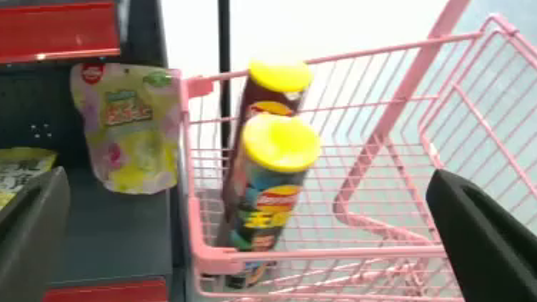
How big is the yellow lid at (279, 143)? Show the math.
Actual size ≈ 6.8 cm
Edge pixels: (243, 137), (319, 150)
Size in the image = √((319 - 243)² + (150 - 137)²) = 77 px
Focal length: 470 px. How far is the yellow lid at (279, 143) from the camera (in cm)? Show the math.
Depth = focal length × actual size / size in the image = 470 × 6.8 / 77 = 41.5 cm
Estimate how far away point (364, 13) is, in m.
2.28
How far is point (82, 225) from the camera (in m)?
0.74
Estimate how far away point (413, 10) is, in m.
2.30
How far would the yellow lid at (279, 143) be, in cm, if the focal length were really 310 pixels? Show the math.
Depth = focal length × actual size / size in the image = 310 × 6.8 / 77 = 27.4 cm
